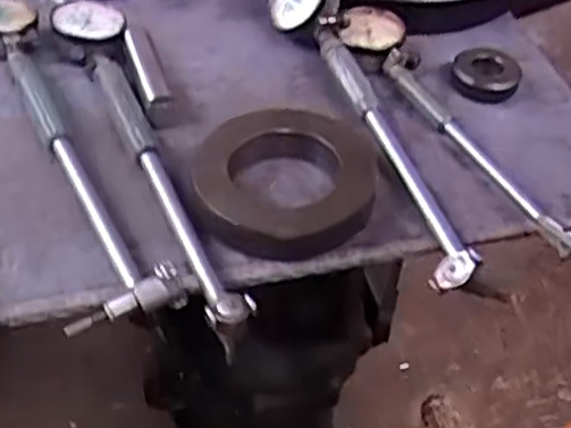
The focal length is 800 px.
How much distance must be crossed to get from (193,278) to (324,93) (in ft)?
0.712

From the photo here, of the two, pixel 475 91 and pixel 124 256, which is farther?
pixel 475 91

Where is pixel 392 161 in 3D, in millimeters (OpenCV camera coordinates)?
(73, -35, 556)

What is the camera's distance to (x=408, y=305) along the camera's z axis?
993 millimetres

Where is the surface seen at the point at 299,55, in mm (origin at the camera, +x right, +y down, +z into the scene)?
(11, -123, 634)

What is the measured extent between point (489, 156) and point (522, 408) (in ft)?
1.611

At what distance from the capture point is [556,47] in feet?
5.041

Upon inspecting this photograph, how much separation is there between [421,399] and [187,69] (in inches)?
21.33

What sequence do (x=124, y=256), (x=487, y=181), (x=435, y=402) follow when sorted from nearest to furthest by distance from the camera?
(x=124, y=256) → (x=487, y=181) → (x=435, y=402)

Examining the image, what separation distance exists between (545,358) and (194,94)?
0.643 meters

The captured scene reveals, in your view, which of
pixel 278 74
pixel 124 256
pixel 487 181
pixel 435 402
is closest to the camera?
pixel 124 256

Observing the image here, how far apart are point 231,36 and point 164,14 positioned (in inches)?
2.39

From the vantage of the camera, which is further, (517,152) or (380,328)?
(380,328)

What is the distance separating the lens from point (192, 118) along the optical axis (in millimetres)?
591

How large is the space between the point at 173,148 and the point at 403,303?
50.0 cm

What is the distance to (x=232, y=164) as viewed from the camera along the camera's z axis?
534 millimetres

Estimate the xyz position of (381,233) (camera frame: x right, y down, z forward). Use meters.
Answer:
(0.061, 0.012, 0.508)

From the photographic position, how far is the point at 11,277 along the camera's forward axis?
1.572ft

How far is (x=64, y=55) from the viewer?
61.7 centimetres

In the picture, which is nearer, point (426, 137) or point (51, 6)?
point (426, 137)

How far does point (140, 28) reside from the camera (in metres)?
0.650

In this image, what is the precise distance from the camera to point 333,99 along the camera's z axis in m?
0.634

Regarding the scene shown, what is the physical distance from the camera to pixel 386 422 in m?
0.952
